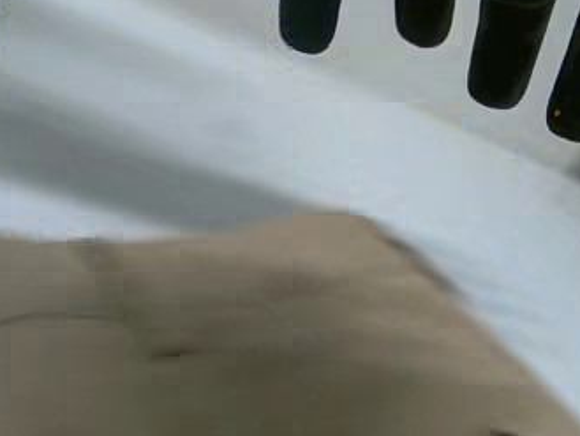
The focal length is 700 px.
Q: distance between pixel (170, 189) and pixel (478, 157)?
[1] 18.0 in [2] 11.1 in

[1] 18.0 in

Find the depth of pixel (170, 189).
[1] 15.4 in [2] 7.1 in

[1] 15.4 in

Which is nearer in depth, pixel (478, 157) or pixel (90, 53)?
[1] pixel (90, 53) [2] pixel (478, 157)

[1] pixel (90, 53)

